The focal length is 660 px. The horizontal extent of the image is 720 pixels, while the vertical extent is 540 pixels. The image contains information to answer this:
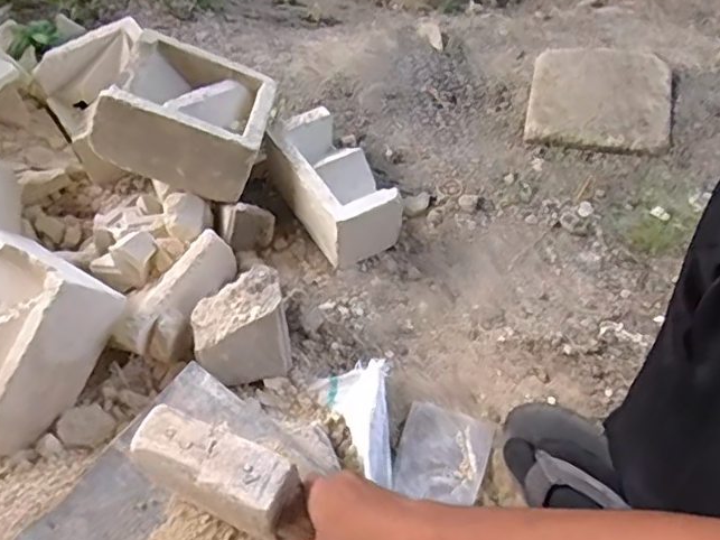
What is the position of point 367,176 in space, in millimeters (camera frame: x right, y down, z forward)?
(10, -125, 886)

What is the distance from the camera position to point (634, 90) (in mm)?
978

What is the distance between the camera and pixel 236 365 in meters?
0.756

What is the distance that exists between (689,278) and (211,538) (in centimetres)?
46.8

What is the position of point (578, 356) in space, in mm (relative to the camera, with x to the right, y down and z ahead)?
(259, 103, 789)

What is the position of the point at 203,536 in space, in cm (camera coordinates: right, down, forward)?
(-14.7, 24.8, 62.0)

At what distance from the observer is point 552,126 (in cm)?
96.3

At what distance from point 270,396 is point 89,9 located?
0.853 m

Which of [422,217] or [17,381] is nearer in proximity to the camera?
[17,381]

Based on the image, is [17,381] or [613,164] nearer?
[17,381]

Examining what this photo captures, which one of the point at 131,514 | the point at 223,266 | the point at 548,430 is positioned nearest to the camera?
the point at 131,514

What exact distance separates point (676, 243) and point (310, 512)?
613mm

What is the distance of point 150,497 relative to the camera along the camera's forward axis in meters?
0.646

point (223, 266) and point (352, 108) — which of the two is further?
point (352, 108)

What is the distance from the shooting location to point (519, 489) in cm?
70.2

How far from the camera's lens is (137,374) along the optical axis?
0.790m

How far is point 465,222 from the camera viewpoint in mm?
913

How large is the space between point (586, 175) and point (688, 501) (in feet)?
1.874

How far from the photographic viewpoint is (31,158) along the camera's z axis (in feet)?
3.250

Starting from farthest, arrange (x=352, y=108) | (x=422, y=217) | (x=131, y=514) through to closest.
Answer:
(x=352, y=108), (x=422, y=217), (x=131, y=514)

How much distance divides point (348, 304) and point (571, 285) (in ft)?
0.948

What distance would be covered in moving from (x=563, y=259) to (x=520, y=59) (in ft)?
1.339

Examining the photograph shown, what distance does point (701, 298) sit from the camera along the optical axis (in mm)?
428
